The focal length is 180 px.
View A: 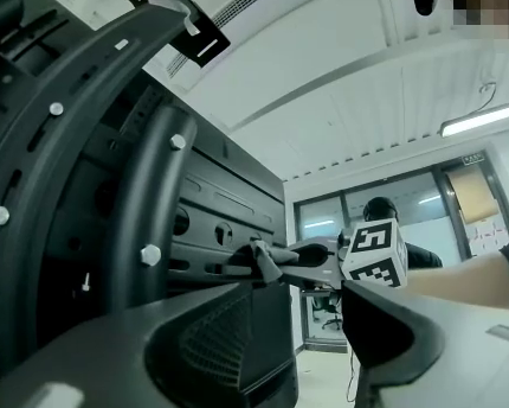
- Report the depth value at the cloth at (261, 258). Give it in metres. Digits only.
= 0.267
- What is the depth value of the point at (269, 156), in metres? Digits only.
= 2.588
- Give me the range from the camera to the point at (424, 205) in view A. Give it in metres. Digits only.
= 2.002
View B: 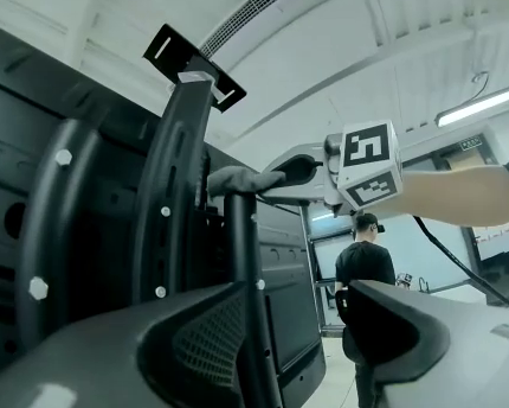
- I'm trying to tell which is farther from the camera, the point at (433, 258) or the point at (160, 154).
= point at (433, 258)
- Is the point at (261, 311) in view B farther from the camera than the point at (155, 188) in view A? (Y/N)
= Y
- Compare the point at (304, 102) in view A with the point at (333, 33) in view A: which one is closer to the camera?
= point at (333, 33) in view A
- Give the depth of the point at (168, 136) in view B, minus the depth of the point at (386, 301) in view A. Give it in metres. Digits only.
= 0.192
